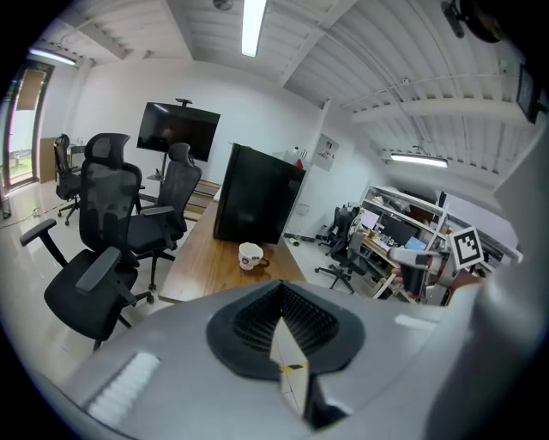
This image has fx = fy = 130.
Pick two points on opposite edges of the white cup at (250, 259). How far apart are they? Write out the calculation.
Physical size ≈ 11.5 cm
Opposite edges: (250, 243), (250, 269)
Size in pixels = 269 − 243 = 26 px
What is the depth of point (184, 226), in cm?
100.4
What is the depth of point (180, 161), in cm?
88.6
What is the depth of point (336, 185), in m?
2.556
